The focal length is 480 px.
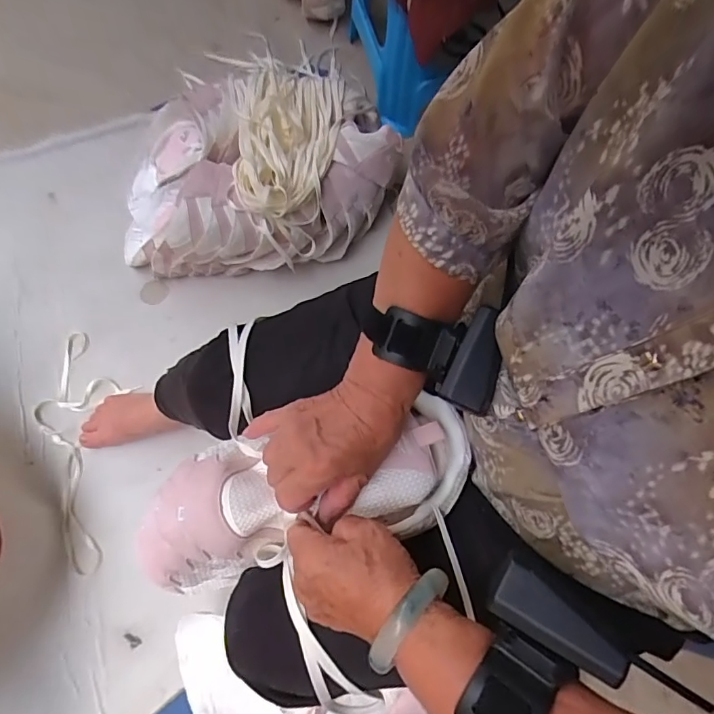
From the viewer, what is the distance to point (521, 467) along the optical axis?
33.1cm

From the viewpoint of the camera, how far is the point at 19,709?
64.2 cm

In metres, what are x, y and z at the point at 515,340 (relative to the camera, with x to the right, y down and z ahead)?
(0.083, -0.009, 0.254)

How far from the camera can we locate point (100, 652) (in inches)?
27.69

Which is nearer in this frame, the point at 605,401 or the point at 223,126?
the point at 605,401

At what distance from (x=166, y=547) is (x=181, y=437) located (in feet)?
1.436

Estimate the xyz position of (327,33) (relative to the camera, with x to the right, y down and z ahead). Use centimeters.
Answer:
(-6.3, -69.7, 104.1)

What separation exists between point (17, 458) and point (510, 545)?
75.6cm

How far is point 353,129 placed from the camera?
2.544 feet

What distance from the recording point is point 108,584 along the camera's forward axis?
0.738 m

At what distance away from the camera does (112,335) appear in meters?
0.850

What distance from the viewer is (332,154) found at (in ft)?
2.437

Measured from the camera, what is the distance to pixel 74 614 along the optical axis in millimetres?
714

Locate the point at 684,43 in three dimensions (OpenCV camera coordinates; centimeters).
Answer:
(12.6, -12.1, 18.6)

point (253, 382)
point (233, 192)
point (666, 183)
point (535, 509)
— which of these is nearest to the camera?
point (666, 183)

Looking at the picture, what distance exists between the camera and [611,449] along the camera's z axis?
0.737 ft

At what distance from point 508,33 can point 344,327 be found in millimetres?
230

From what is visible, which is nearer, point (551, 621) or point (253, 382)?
point (551, 621)

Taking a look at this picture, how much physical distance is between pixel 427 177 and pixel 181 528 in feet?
0.985

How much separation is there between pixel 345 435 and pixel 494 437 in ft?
0.355

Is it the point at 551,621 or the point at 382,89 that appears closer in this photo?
the point at 551,621

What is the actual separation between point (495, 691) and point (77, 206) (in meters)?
0.957

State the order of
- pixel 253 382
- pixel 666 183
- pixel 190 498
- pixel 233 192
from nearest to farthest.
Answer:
pixel 666 183 < pixel 190 498 < pixel 253 382 < pixel 233 192
